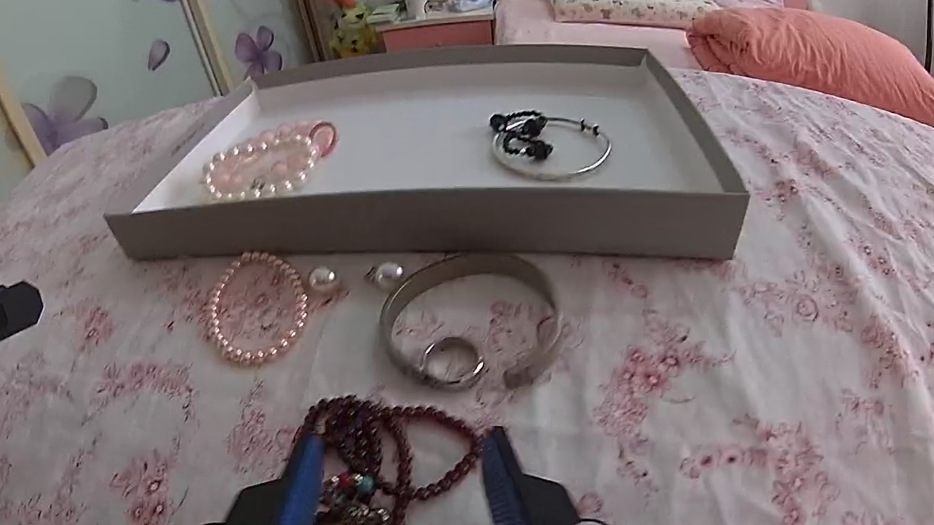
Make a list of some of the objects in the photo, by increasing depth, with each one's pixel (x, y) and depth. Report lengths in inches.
pink pearl bracelet: [233, 354]; 7.7 in
silver bangle: [519, 164]; 10.1 in
pink pearl bracelet: [281, 161]; 11.4 in
pink nightstand: [438, 29]; 66.8 in

